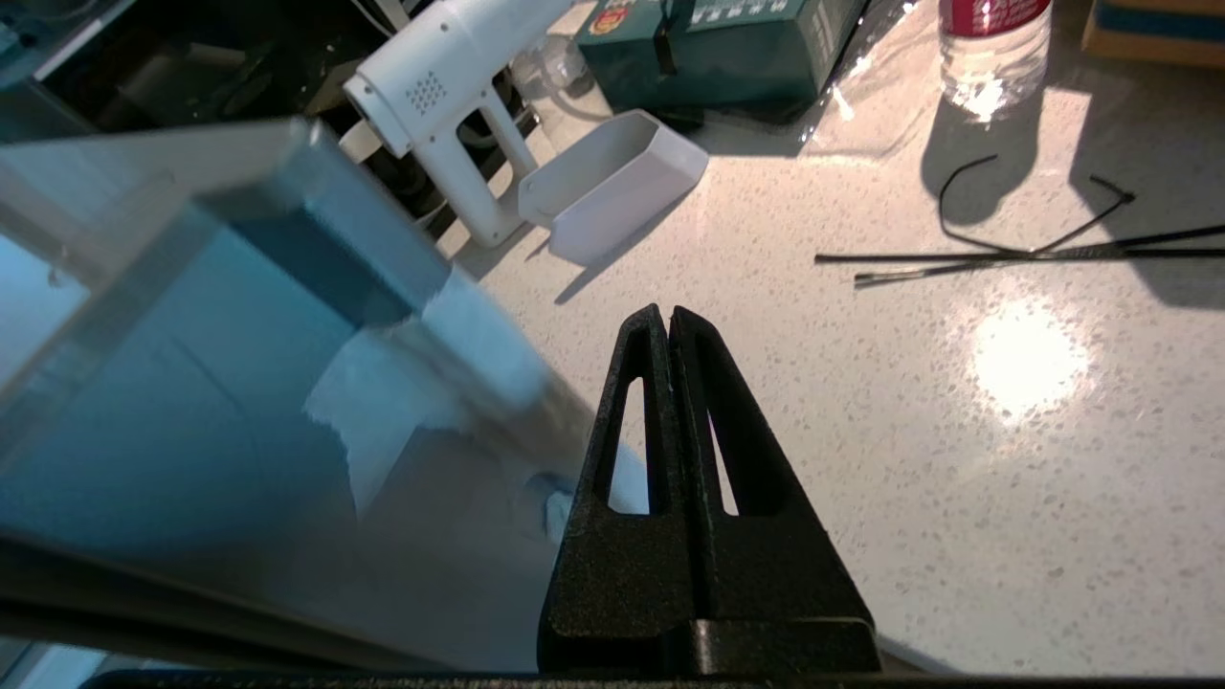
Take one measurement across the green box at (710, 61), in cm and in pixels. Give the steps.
Real size ≈ 23.7 cm
Edge pixels: (586, 61), (835, 61)
Size in the image = 835 − 586 = 249 px
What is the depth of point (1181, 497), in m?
0.273
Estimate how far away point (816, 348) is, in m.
0.391
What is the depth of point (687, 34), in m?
0.536
